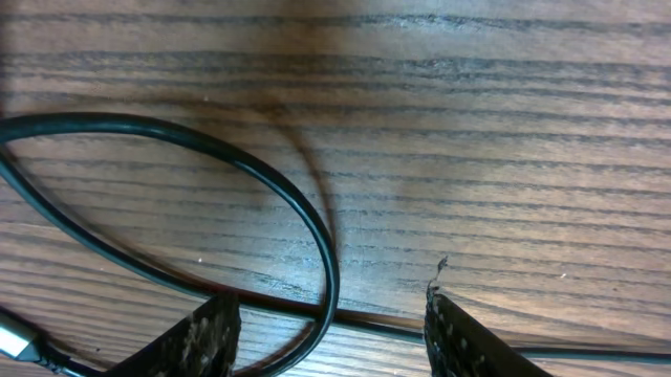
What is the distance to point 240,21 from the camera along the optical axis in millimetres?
92

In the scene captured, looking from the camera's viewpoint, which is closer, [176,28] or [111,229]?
[176,28]

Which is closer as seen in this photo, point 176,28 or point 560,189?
point 176,28

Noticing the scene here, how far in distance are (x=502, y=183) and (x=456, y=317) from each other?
0.055 m

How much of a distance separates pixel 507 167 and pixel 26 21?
0.146 meters

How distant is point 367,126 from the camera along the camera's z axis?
0.342ft

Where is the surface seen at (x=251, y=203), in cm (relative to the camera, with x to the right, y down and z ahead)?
(-2.9, 0.5, 11.4)

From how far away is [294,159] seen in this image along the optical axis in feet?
0.355

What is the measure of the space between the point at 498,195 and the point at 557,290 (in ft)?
0.169

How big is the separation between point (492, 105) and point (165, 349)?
0.103m

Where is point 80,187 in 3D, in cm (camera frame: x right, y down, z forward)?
(-8.5, 0.0, 11.1)

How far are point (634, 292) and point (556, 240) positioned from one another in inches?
1.76

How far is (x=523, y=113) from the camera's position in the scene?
0.103m

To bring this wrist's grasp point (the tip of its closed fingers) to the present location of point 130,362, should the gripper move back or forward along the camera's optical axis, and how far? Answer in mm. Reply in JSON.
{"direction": "back", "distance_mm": 39}

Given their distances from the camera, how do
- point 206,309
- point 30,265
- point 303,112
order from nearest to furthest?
1. point 206,309
2. point 303,112
3. point 30,265

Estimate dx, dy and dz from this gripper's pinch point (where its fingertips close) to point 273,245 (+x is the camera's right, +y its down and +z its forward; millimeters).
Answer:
(-22, -14, 26)

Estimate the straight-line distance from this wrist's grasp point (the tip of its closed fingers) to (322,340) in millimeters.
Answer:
54

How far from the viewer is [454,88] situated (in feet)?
0.328

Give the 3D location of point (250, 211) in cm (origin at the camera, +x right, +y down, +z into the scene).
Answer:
(-2.9, 0.7, 11.5)

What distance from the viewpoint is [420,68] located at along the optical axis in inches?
3.85

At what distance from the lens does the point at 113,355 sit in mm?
143

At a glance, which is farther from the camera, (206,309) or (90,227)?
(90,227)

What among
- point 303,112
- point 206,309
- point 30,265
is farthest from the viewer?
point 30,265

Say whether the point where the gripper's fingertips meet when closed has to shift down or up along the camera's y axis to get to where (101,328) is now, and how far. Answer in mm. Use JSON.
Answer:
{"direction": "down", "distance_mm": 23}

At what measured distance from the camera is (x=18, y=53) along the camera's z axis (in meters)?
0.095

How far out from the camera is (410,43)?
0.095 m
